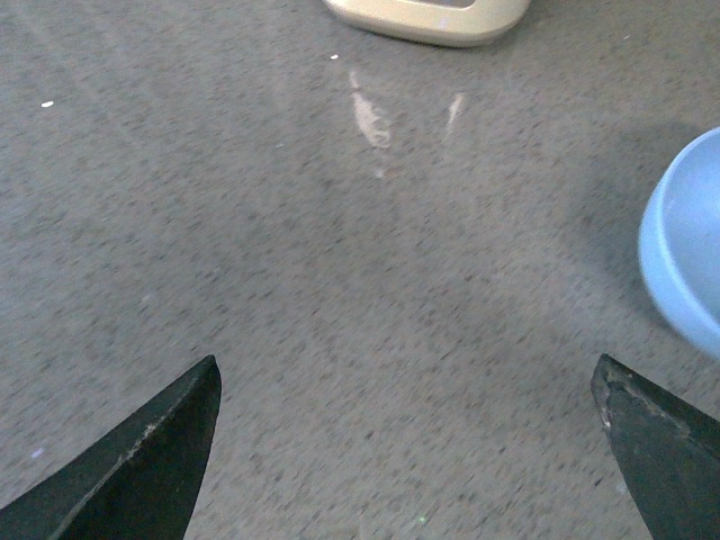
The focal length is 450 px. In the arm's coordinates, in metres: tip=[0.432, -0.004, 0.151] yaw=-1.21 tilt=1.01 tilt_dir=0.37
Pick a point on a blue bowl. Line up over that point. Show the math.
Blue bowl: at (683, 303)
Spot straight below the gripper: (376, 451)
Error right in the image ≈ 0.134 m
Error up in the image ≈ 0.055 m
Image right, in the arm's axes = (cos(yaw), sin(yaw)) = (cos(-1.21), sin(-1.21)) = (0.353, -0.936)
Image up, in the arm's axes = (-sin(yaw), cos(yaw)) = (0.936, 0.353)
Move = error right × image right + error up × image up = 0.134 × (0.353, -0.936) + 0.055 × (0.936, 0.353) = (0.099, -0.106) m
Target = tip + move = (0.432, -0.004) + (0.099, -0.106) = (0.531, -0.110) m
Length of the move = √(0.099² + (-0.106)²) = 0.145 m
Already lined up (within 0.02 m)? 0.145 ≥ 0.02, so no
